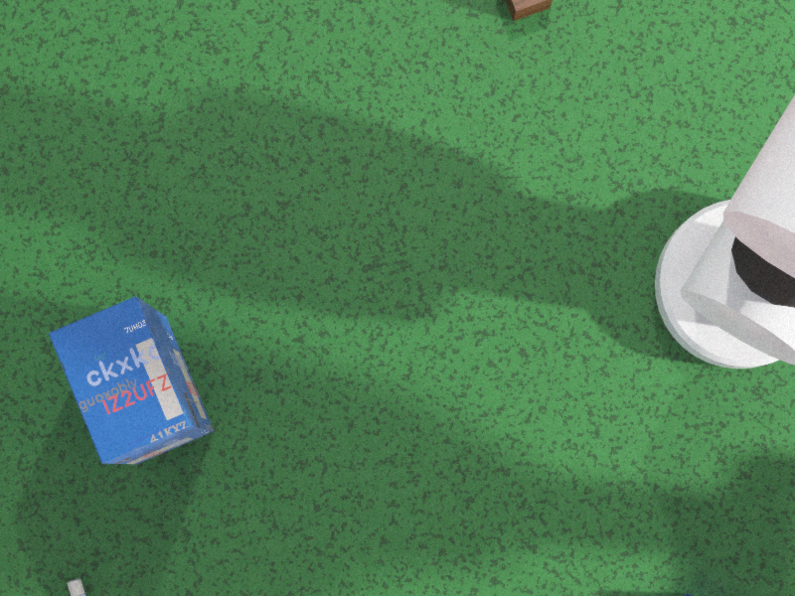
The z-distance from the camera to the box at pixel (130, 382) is 1.22 metres.
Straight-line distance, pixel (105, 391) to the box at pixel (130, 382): 0.02 metres.
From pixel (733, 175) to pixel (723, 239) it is 0.20 metres.
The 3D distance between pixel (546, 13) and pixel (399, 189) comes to 0.18 metres.
